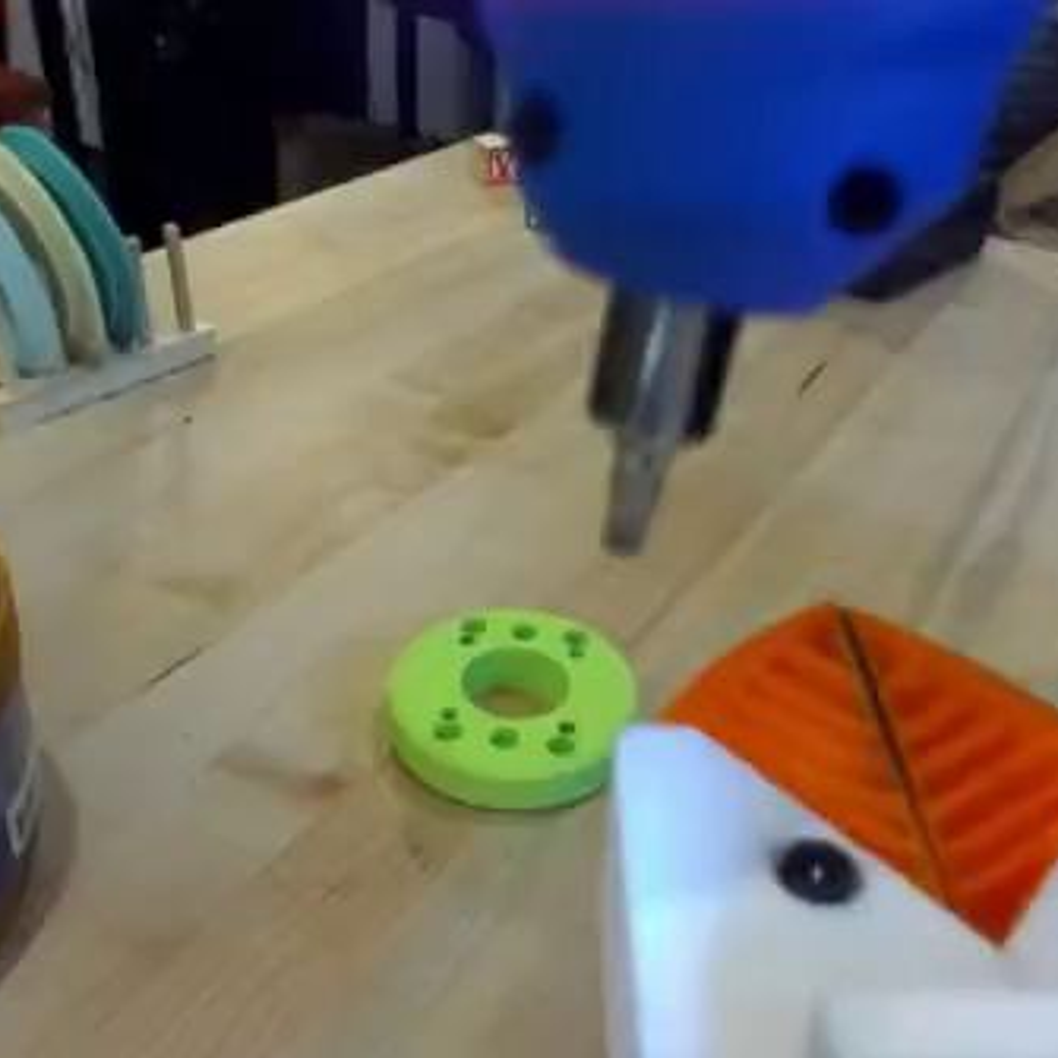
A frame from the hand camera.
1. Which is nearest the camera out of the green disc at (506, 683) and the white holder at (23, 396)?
The green disc.
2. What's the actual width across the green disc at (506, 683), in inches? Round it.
3 inches.
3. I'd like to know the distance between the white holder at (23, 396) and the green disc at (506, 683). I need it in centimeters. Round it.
30 centimeters.
